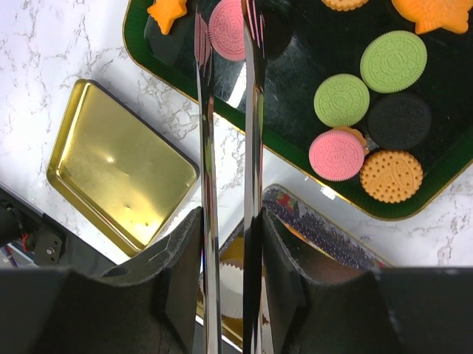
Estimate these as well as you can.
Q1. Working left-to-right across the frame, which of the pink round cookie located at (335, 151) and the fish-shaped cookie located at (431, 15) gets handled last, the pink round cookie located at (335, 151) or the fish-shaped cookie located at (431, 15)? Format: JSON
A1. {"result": "the fish-shaped cookie"}

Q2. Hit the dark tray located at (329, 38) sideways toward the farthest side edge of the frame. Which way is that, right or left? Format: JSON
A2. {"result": "left"}

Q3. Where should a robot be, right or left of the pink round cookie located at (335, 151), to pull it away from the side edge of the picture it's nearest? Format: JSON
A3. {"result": "left"}

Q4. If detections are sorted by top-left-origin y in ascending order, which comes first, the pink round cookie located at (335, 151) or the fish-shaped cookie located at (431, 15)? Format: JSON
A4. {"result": "the fish-shaped cookie"}

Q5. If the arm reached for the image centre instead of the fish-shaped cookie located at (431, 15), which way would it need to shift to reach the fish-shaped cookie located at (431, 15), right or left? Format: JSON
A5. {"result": "right"}

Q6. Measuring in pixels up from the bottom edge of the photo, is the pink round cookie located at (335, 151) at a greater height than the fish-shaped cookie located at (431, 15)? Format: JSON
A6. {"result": "no"}

